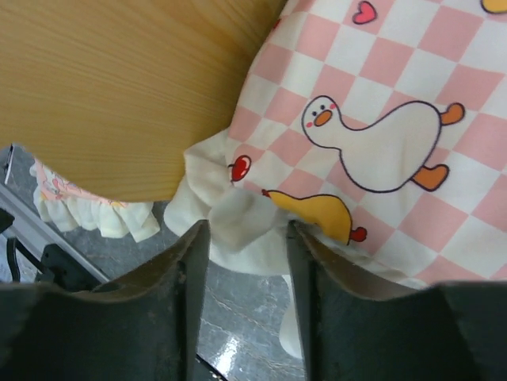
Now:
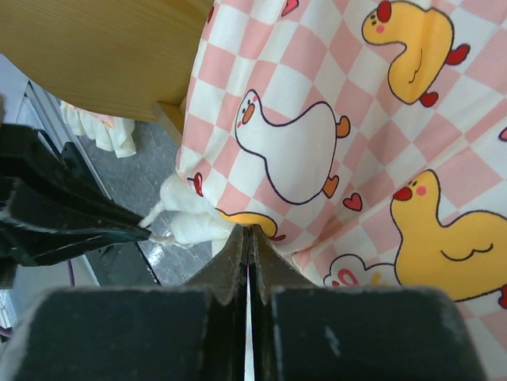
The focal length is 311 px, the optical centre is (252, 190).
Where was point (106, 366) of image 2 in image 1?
on the gripper
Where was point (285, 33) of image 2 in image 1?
moved
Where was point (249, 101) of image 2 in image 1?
moved
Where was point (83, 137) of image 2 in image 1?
[70, 233]
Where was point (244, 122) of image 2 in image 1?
moved
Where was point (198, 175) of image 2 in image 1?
moved
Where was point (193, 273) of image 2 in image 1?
on the gripper
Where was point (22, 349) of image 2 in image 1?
on the gripper
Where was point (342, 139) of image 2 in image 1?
moved
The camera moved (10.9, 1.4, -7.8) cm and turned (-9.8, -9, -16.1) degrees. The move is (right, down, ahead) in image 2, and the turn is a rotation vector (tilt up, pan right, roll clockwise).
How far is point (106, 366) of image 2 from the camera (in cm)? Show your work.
In image 1: it moves with the camera, so can't triangulate
Estimated depth ≈ 2.9 cm
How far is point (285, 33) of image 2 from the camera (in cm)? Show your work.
In image 1: it moved, so can't triangulate
Estimated depth ≈ 11.2 cm
